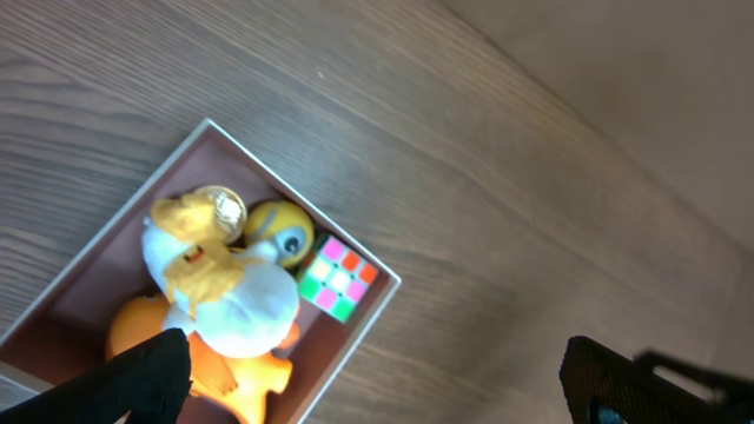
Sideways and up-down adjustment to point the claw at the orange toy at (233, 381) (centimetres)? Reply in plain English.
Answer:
Shift it 11.0 cm left and 16.9 cm down.
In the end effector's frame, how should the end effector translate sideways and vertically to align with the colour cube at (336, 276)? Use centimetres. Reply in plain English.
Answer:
In gripper coordinates, pointing the fingers straight at the colour cube at (336, 276) calls for a shift of 3.6 cm left and 12.0 cm down.
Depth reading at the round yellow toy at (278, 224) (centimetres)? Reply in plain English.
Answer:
30.8 cm or so.
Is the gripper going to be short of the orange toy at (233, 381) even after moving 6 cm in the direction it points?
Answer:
Yes
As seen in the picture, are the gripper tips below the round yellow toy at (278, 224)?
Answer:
Yes.
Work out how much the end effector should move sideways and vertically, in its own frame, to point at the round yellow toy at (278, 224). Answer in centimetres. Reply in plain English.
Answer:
Move the gripper 8.0 cm left and 7.1 cm down.
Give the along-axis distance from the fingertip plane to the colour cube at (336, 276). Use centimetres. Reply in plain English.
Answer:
Around 20.0 cm to go.
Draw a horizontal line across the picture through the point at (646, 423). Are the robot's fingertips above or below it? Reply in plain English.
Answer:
The robot's fingertips appear above the point at (646, 423) in the picture.
